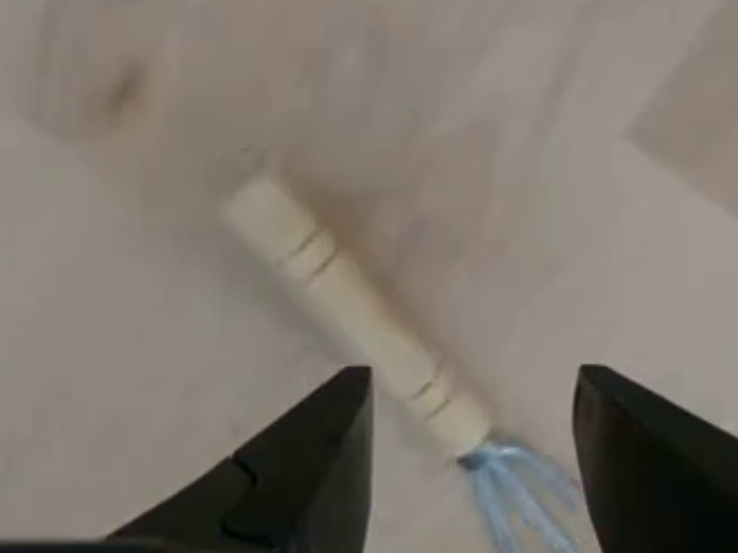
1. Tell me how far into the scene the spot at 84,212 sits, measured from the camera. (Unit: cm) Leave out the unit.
19
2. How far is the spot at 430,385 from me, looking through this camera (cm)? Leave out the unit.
20
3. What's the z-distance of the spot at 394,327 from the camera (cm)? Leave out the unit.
20
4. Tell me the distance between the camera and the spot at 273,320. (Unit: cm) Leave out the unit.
20
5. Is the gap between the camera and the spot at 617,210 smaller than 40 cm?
yep
